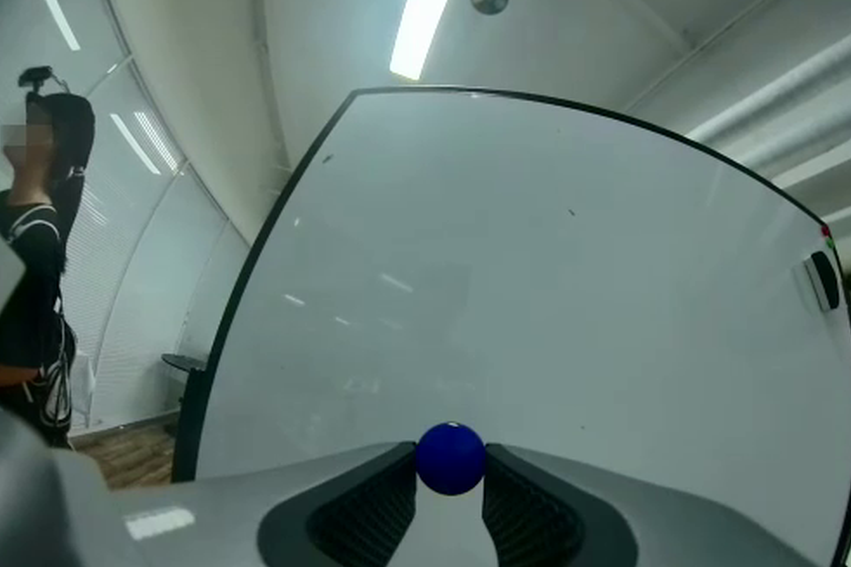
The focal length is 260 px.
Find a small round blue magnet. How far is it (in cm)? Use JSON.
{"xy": [451, 458], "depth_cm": 9.3}
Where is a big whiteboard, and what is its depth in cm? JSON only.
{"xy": [586, 292], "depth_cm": 27.0}
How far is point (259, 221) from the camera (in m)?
2.935
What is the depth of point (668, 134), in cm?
33.8
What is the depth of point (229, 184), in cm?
213.6
